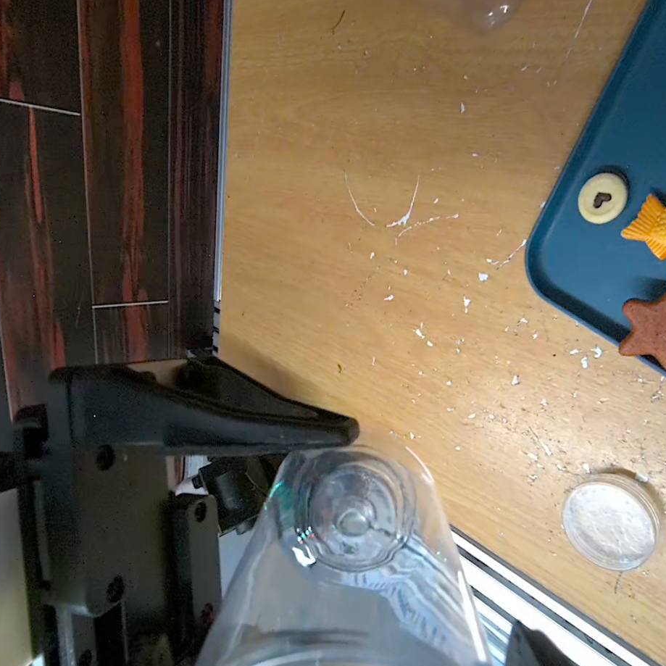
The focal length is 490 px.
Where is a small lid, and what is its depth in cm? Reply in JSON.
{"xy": [608, 509], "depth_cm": 36.8}
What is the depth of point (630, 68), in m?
0.315
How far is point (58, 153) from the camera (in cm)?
59.6
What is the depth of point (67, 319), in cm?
66.6
